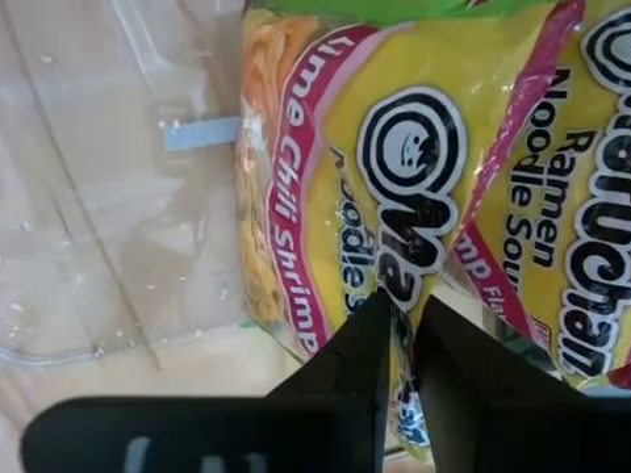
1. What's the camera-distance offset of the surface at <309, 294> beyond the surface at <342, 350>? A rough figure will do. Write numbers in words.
Five centimetres
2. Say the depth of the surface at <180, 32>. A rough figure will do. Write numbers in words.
Sixteen centimetres
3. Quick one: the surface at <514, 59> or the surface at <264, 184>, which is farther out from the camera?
The surface at <264, 184>
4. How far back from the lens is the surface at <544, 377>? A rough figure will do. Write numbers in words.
Six centimetres
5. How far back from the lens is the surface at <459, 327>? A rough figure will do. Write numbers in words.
Eight centimetres
